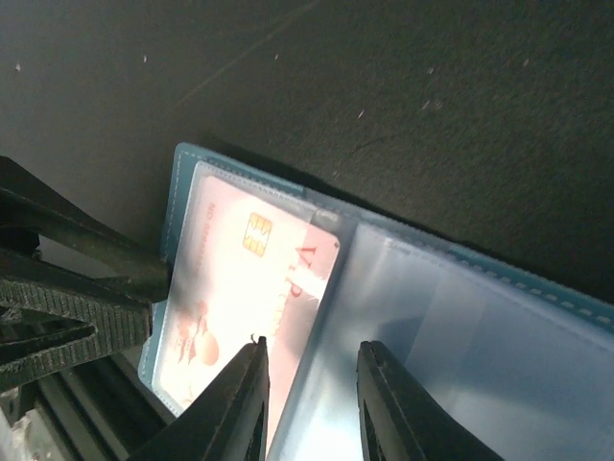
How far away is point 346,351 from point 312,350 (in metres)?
0.010

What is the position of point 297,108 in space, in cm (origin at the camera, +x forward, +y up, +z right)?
(11.4, 3.7, -0.2)

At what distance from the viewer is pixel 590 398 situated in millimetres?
72

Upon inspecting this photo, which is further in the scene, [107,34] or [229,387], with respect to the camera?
[107,34]

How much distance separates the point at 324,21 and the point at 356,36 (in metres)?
0.012

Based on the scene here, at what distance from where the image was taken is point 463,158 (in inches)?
3.39

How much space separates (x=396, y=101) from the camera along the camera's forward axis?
0.095m

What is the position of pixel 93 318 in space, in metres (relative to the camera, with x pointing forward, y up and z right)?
(0.111, -0.026, -0.063)

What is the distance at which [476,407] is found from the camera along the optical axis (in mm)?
84

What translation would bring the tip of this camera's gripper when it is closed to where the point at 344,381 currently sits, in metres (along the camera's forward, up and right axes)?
(0.005, -0.007, 0.008)

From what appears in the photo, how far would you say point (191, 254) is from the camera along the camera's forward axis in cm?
12.8

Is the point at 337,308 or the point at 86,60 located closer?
the point at 337,308

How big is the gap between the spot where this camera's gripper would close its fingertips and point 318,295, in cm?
1.7

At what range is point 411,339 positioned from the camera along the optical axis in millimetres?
91

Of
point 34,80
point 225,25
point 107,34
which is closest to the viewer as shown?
point 225,25

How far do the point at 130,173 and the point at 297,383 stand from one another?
0.407 ft

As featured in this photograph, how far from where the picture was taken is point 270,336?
4.32 inches

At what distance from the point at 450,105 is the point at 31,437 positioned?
31.8 centimetres

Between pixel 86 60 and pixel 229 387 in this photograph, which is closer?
pixel 229 387

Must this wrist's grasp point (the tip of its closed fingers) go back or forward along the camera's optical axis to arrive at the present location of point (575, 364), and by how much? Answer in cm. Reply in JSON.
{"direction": "back", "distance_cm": 2.2}

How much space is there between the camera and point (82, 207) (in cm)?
20.5

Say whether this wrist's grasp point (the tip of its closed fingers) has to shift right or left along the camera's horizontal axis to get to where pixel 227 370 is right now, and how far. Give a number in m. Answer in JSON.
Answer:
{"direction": "left", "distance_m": 0.018}

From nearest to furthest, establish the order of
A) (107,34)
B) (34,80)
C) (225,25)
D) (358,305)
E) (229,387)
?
1. (229,387)
2. (358,305)
3. (225,25)
4. (107,34)
5. (34,80)

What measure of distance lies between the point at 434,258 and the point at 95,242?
0.111 m

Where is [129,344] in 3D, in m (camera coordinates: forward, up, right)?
(0.118, -0.036, -0.055)

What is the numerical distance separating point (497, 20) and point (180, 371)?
0.463 ft

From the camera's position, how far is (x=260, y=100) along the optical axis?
0.403 feet
